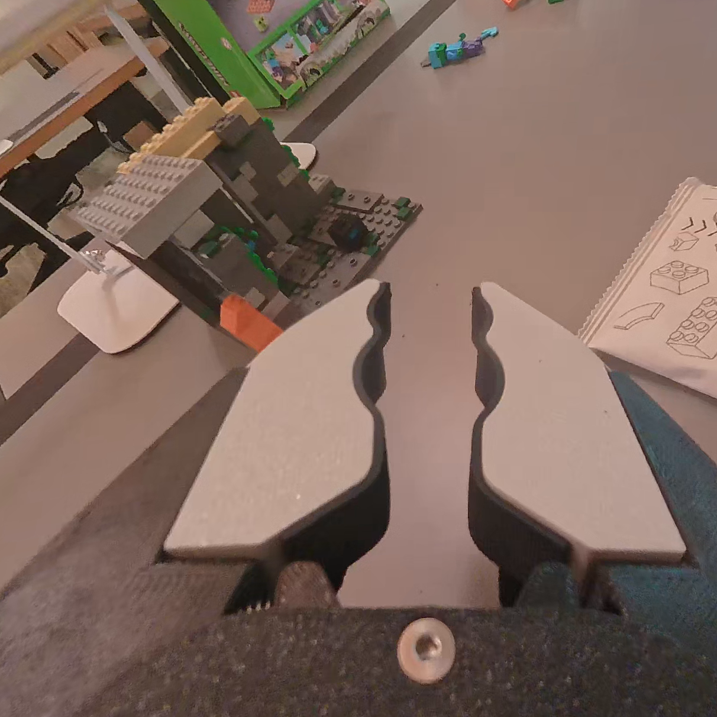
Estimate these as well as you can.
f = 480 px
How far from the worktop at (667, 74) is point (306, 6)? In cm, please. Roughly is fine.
They're about 38 cm apart.

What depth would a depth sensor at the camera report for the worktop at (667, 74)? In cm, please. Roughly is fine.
It's 24 cm away.

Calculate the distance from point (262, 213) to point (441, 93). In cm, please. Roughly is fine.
That's roughly 18 cm.

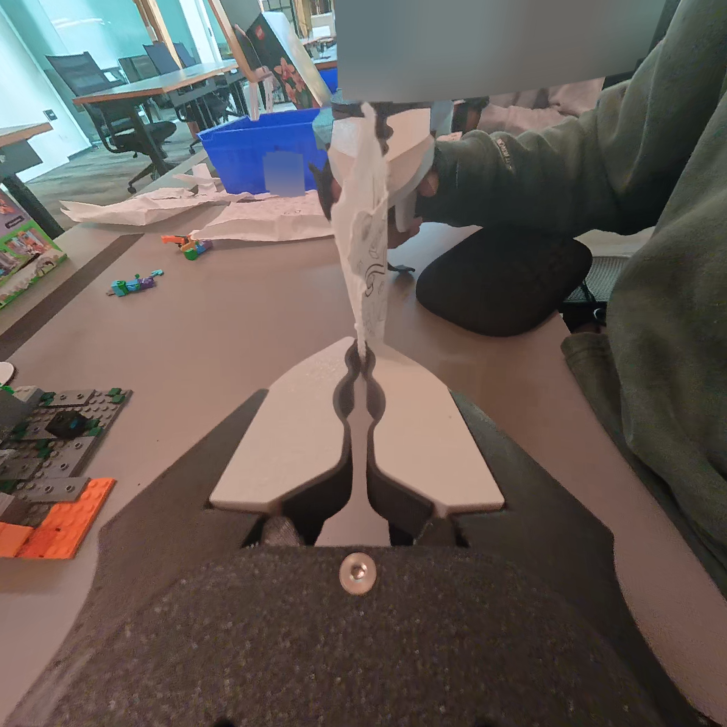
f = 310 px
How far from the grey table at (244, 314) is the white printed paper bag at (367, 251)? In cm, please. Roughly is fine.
They're about 27 cm apart.

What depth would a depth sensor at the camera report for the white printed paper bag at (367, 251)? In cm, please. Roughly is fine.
It's 10 cm away.

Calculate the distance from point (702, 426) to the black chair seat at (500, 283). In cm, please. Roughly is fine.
That's roughly 18 cm.

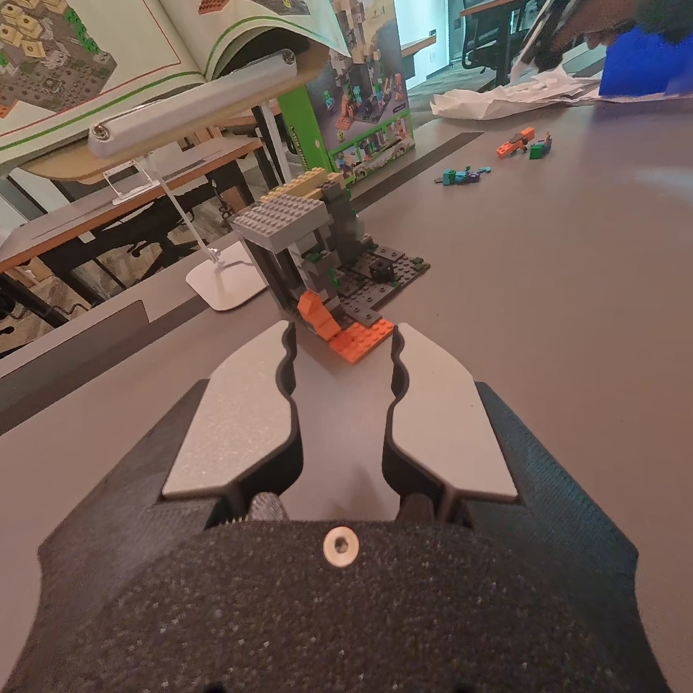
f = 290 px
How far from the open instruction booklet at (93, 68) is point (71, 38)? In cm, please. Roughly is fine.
They're about 2 cm apart.

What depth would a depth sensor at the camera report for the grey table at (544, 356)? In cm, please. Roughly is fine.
It's 19 cm away.

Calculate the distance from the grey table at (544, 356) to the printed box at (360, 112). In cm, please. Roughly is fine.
That's roughly 47 cm.

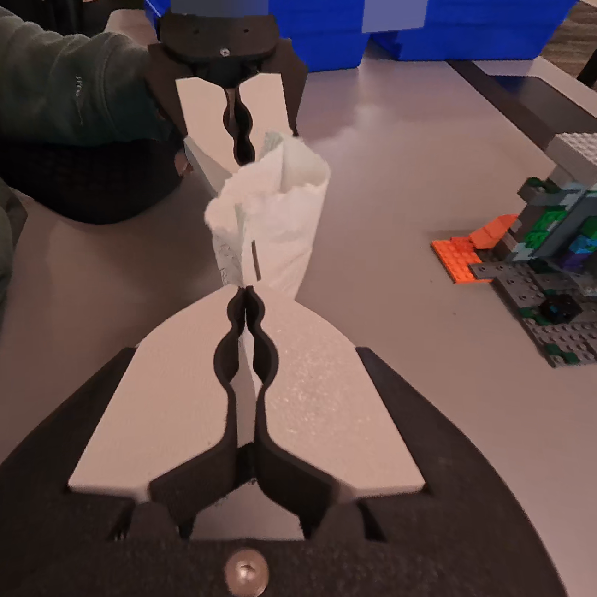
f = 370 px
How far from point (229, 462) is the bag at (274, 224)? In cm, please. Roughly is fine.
They're about 9 cm apart.

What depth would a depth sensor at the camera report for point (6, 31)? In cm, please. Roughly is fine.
It's 28 cm away.

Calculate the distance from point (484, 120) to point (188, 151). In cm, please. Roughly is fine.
That's roughly 48 cm.

